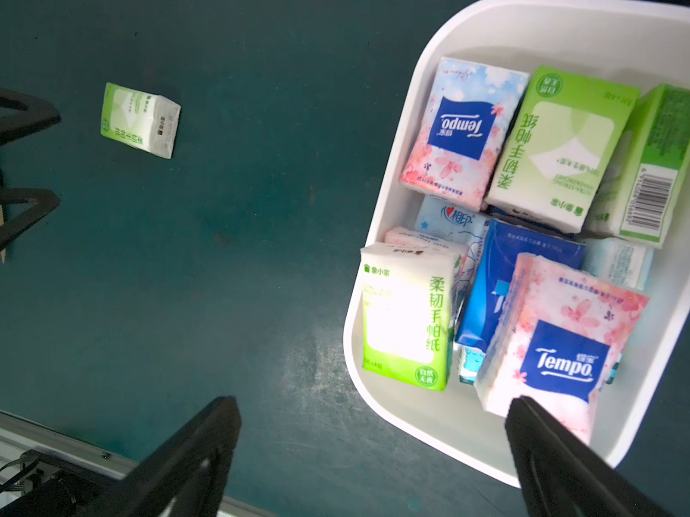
[request] I want to know how far the shallow white plastic storage box @ (593,31) is from the camera. Use a full sentence.
[reply] In camera coordinates, the shallow white plastic storage box @ (593,31) has a depth of 14.9 cm.
[request] Which is at less depth: point (76,414) or point (371,359)? Use a full sentence.
[reply] When point (76,414) and point (371,359) are compared by distance to the camera, the closer is point (371,359).
[request] closer one? point (586,422) / point (616,58)
Use a full sentence.
[reply] From the camera's viewpoint, the closer of point (586,422) and point (616,58) is point (586,422).
[request] What's the depth to point (257,171)? Use a full sentence.
[reply] Looking through the camera, point (257,171) is about 29.1 cm away.
[request] Not the pixel distance, the real one: how far is point (616,58) from the shallow white plastic storage box @ (593,31)? Use a full sentence.
[reply] Measured in 3D, the distance from point (616,58) to the shallow white plastic storage box @ (593,31) is 2.3 cm.
[request] At what distance from the camera does point (46,81) appear? Use a full sentence.
[reply] The distance from the camera to point (46,81) is 39.2 cm.
